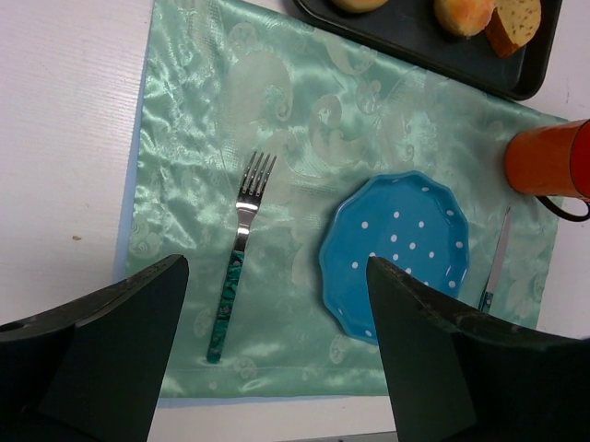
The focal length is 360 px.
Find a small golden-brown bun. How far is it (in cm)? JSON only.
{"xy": [464, 17], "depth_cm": 38.3}
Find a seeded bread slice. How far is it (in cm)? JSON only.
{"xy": [514, 22], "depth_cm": 41.6}
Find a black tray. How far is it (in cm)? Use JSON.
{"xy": [402, 29], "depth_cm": 39.3}
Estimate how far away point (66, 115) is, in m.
0.299
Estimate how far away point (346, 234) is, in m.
0.387
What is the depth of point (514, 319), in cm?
50.2
